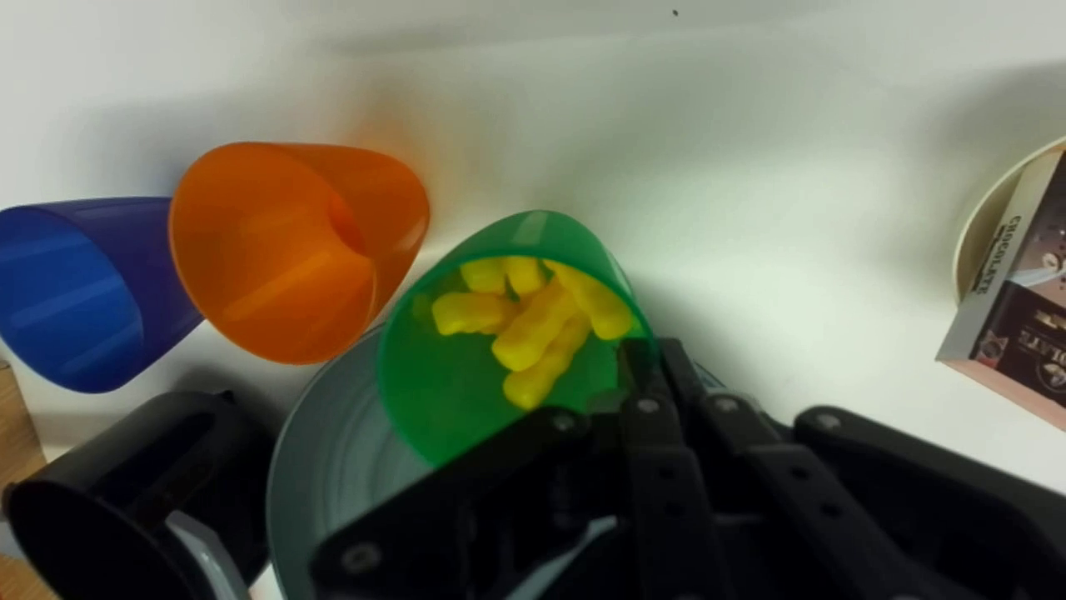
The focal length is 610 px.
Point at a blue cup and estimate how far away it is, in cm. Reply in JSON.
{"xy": [75, 291], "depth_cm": 28.2}
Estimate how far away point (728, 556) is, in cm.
8.7
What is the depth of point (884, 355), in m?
0.26
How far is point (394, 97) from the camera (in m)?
0.26
